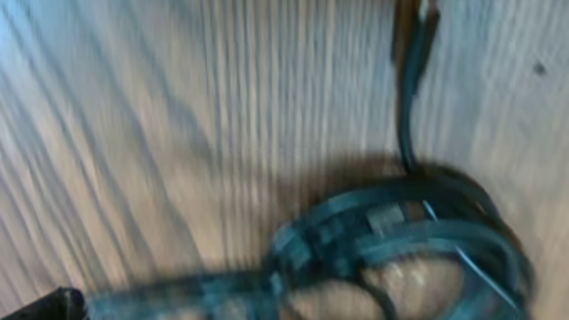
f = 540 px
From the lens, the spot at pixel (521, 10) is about 16.2 cm away.
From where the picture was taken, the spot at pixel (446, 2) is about 16.1 cm away.
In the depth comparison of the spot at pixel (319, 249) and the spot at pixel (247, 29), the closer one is the spot at pixel (247, 29).
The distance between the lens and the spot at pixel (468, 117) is 18.2 cm.
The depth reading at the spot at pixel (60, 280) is 22.5 cm.
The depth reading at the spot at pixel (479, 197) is 20.0 cm.
